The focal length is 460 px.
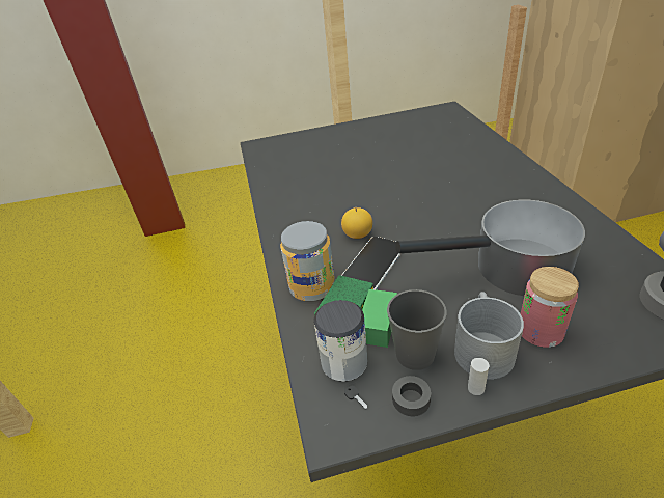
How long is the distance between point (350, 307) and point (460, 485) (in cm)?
103.9

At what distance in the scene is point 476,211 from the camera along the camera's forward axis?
1035 mm

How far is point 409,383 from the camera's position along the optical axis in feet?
2.239

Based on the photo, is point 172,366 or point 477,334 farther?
point 172,366

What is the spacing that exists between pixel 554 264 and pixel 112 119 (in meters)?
2.138

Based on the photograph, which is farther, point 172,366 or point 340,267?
point 172,366

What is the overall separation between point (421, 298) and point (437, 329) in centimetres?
7.2

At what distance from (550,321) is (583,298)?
0.162 metres

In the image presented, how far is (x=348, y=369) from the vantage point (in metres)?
0.694

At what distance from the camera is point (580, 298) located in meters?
0.803

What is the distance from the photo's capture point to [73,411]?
5.784ft

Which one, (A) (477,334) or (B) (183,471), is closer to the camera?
(A) (477,334)

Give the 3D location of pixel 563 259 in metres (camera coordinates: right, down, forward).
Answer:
(0.385, 0.018, 0.767)

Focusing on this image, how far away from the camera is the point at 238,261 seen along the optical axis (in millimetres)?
2382

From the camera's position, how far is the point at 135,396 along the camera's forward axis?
5.866 feet

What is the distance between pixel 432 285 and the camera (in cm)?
86.2

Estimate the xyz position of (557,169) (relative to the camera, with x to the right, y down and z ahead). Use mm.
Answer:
(1074, -378, 2203)

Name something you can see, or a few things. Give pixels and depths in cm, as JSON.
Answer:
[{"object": "jar", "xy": [548, 305], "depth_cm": 67.2}, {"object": "cup", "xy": [416, 317], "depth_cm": 73.7}, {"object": "can", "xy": [341, 339], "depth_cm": 65.1}]
